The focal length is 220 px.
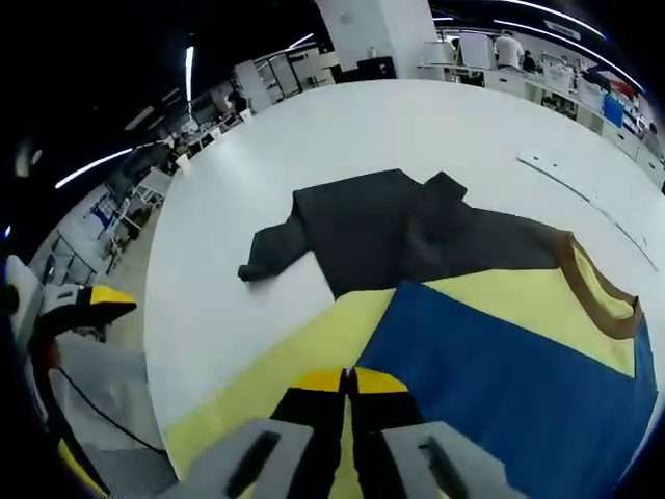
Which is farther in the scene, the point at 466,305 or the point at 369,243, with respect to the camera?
the point at 369,243

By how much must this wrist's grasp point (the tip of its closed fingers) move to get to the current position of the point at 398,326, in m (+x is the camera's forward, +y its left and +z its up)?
(0.005, -0.023, 0.016)

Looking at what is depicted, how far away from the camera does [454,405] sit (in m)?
0.09

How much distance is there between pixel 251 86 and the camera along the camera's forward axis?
4233 millimetres

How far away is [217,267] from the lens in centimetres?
24.1

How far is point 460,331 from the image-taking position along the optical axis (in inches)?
4.65

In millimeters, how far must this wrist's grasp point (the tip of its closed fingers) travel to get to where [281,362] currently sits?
60

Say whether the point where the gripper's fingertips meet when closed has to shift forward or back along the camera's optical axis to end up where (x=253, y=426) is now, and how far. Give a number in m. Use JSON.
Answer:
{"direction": "back", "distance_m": 0.076}

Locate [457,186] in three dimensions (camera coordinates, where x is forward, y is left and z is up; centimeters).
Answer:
(16.1, -9.7, 6.8)

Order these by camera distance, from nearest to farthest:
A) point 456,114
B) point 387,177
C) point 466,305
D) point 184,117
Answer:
point 466,305 → point 387,177 → point 456,114 → point 184,117

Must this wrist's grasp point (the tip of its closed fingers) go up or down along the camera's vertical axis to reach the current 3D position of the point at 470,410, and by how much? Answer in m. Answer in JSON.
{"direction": "down", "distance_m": 0.027}

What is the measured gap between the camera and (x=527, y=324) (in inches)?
3.93

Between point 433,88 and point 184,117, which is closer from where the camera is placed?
point 433,88

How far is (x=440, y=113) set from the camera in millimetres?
337

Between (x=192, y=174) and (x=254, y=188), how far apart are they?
62.7 cm

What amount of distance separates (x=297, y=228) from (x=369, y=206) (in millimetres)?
78

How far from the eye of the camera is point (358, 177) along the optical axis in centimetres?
24.5

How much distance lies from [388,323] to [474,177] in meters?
0.20

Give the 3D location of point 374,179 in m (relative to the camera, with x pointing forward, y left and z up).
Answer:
(0.236, -0.035, 0.098)

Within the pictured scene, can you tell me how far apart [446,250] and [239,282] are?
19.8cm

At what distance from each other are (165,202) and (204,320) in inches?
30.09

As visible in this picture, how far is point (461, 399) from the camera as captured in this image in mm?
95

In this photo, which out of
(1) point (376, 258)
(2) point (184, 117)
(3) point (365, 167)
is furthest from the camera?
(2) point (184, 117)

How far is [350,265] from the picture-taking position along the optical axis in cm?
17.4

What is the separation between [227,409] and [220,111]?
21.425 ft

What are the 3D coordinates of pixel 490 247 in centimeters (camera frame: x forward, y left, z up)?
(14.6, -11.7, 1.4)

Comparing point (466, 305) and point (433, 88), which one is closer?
point (466, 305)
